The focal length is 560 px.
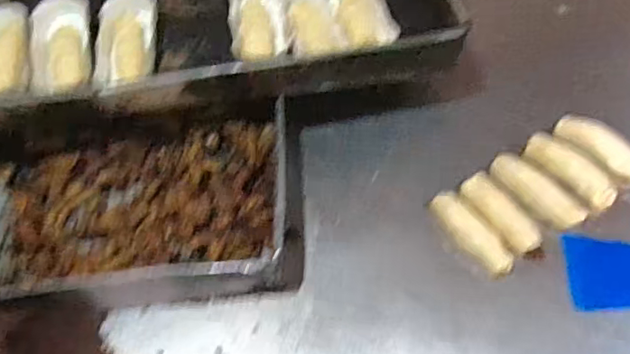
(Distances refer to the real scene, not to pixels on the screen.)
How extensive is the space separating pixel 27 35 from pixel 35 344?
35.2 centimetres

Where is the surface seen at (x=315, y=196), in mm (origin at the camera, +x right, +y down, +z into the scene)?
(1, 22, 628)

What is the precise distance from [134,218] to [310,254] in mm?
195

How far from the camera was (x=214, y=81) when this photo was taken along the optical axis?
0.596 m

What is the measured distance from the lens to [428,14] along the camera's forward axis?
67.7cm

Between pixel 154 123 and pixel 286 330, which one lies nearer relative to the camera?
pixel 286 330

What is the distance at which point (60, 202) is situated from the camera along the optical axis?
633 mm

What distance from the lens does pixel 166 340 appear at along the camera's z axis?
0.553 meters

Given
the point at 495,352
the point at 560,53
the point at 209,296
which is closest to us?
the point at 495,352

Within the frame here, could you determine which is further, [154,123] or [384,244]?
[154,123]

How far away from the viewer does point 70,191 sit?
640 mm

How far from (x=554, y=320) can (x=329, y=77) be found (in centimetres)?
33.8

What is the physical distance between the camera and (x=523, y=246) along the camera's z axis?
22.17 inches

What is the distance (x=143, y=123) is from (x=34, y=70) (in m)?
0.130

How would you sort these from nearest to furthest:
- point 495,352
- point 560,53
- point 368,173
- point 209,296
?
1. point 495,352
2. point 209,296
3. point 368,173
4. point 560,53

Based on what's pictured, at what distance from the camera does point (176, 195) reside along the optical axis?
24.44 inches

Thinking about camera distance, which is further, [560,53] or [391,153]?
[560,53]

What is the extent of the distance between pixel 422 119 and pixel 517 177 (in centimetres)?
12.2

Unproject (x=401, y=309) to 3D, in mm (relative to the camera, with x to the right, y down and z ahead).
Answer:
(85, 130, 551)

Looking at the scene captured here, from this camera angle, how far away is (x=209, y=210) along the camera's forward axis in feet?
1.983

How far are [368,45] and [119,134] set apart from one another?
1.026ft

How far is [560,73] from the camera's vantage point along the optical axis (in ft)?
2.286

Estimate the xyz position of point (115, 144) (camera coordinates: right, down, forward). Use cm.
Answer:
(-23.7, -3.9, 66.5)
